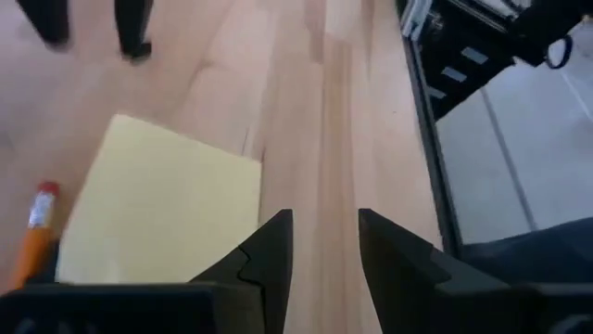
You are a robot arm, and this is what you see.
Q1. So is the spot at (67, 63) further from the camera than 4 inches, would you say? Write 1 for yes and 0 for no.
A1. 1

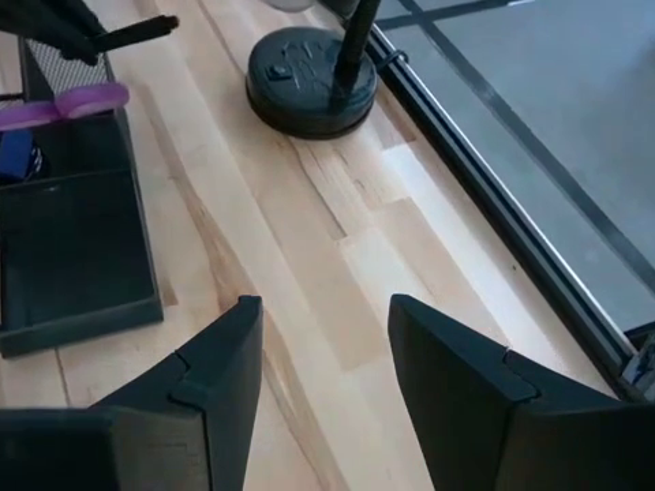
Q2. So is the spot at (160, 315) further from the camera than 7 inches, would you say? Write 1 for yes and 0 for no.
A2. 1

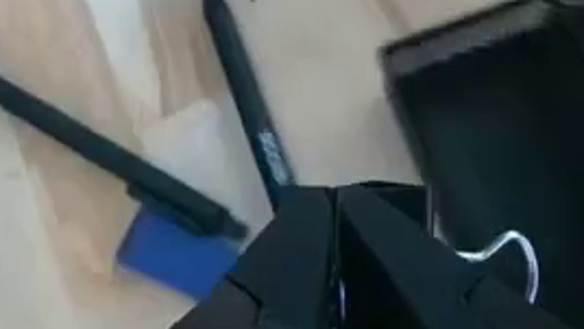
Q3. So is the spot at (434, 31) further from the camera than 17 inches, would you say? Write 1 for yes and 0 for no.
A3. 0

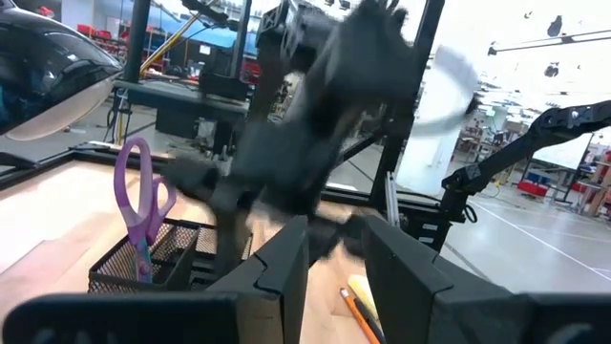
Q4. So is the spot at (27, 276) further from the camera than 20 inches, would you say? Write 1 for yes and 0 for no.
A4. 0

